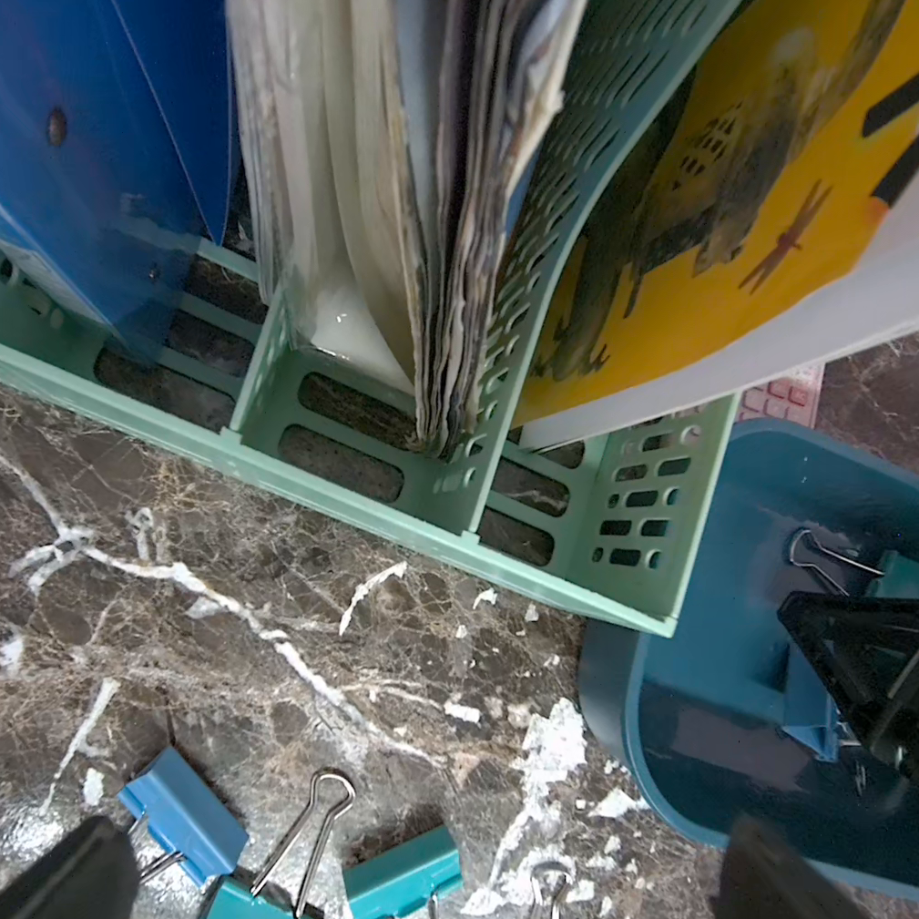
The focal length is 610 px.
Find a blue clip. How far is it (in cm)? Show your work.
Location: (176, 806)
Edges: (130, 782), (213, 877)
Size in pixels = sqrt((213 - 130)**2 + (877 - 782)**2) = 126 px
Real size ~ 4.9 cm
Depth = focal length * real size / size in pixels = 610 * 4.9 / 126 = 23.7 cm
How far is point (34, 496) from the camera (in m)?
0.25
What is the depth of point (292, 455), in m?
0.27
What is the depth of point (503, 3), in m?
0.07
